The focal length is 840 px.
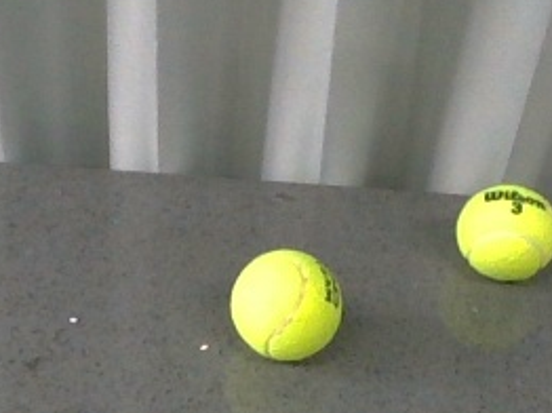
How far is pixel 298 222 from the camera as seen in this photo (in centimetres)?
67.0

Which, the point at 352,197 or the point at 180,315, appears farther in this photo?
the point at 352,197

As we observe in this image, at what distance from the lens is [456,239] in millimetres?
675

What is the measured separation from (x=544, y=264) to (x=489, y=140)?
0.454ft

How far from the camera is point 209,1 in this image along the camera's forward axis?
65.2 cm

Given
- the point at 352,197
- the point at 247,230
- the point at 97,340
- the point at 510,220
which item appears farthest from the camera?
the point at 352,197

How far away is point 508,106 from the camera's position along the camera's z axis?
0.688m

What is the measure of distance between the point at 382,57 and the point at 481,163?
12.6 centimetres

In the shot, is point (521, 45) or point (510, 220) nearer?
point (510, 220)

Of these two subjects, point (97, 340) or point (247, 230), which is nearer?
point (97, 340)

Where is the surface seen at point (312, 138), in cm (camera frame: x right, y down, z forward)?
(2.9, -5.6, 70.5)

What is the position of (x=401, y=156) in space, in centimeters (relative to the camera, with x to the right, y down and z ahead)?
(10.6, -4.3, 74.2)

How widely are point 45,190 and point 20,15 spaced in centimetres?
14.1

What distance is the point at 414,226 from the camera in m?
0.684

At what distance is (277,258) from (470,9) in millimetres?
286

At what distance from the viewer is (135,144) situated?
70.9cm

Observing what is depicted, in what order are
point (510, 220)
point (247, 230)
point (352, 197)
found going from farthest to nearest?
point (352, 197)
point (247, 230)
point (510, 220)

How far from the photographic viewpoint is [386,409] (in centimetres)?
49.2

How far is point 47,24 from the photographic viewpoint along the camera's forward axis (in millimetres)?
673

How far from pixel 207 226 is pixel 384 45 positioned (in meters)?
0.198

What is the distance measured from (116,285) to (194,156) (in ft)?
0.620

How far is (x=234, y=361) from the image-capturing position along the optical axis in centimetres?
51.3

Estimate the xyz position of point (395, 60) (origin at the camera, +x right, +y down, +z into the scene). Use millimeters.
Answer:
(93, -116, 684)
